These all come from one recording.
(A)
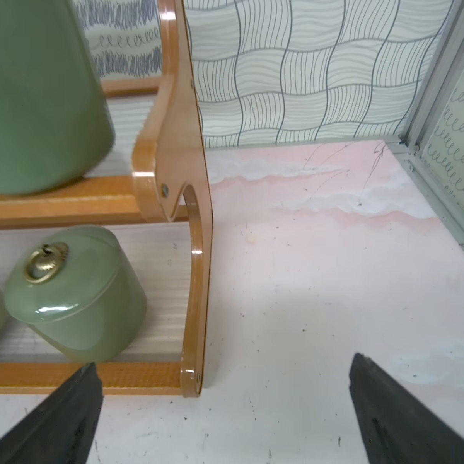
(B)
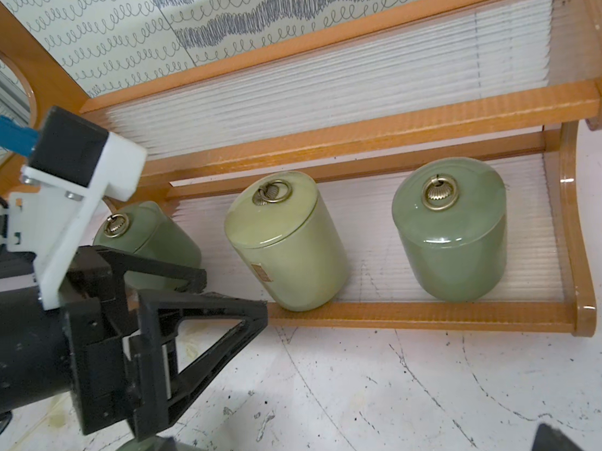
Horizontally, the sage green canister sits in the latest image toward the right.
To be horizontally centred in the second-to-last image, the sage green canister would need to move right.
